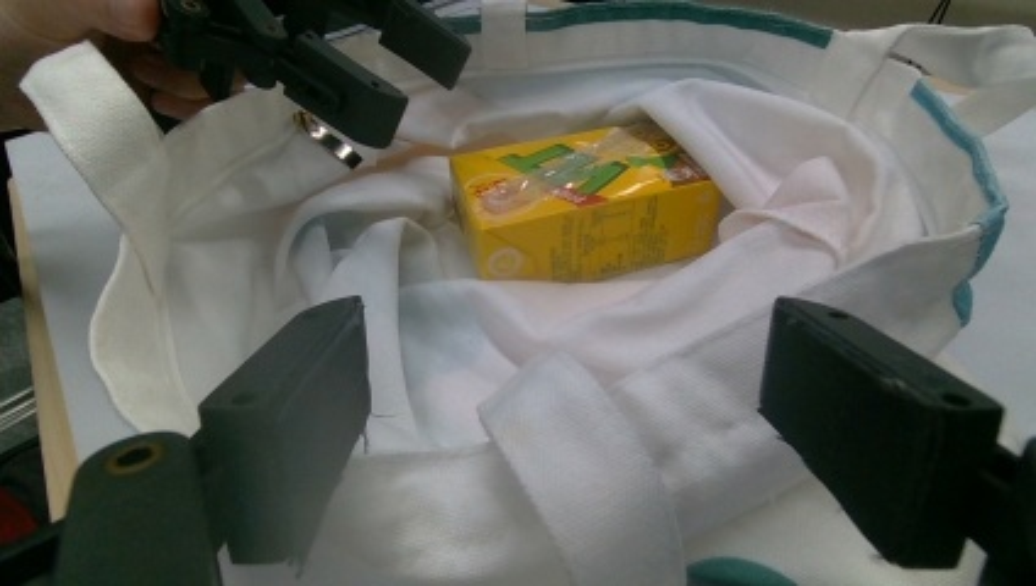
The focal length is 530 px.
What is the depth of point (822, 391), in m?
0.074
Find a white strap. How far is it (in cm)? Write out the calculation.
Position in the image: (563, 433)
Opposite edges: (539, 512), (645, 452)
Size in the image = √((645 - 539)² + (512 - 452)²) = 122 px
True size ≈ 2.1 cm
Depth = focal length · true size / size in the image = 530 · 2.1 / 122 = 9.1 cm
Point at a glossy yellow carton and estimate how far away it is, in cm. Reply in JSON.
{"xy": [587, 206], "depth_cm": 21.3}
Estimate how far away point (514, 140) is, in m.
0.284
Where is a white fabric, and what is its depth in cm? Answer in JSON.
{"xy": [858, 228], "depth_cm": 17.2}
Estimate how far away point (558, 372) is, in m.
0.102
